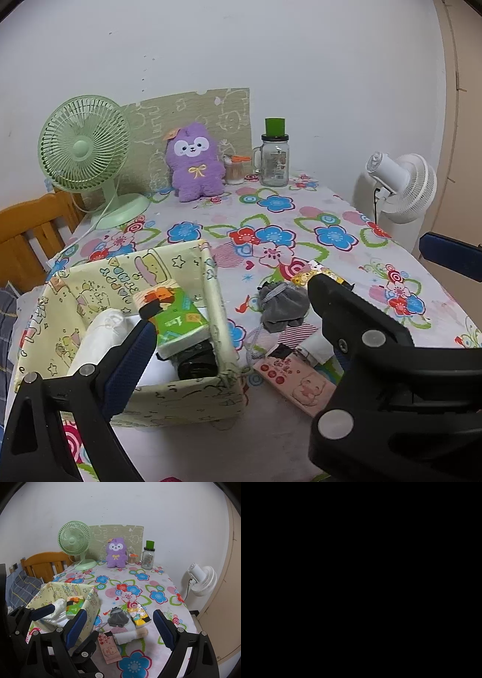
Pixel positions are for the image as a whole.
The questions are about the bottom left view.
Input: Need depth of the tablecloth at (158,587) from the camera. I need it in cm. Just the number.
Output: 43.1
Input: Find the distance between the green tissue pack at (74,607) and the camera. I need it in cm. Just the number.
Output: 23.0
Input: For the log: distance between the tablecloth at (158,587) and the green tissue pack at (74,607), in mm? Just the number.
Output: 379
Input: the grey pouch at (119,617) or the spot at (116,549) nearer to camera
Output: grey pouch at (119,617)
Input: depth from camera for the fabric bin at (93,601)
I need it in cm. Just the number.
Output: 25.0
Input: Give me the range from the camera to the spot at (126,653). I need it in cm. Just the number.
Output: 19.1
